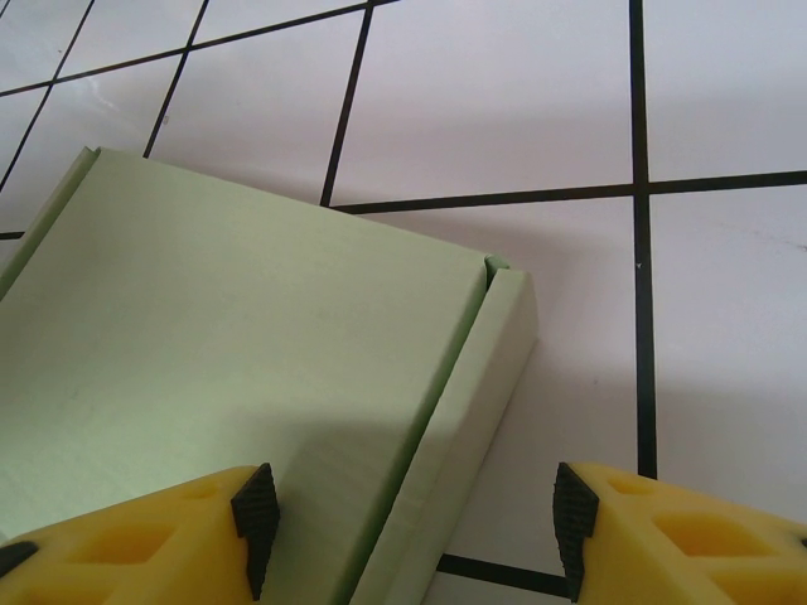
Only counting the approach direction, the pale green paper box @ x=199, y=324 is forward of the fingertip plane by 4 centimetres.
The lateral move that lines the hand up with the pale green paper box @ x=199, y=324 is 5 centimetres to the left.
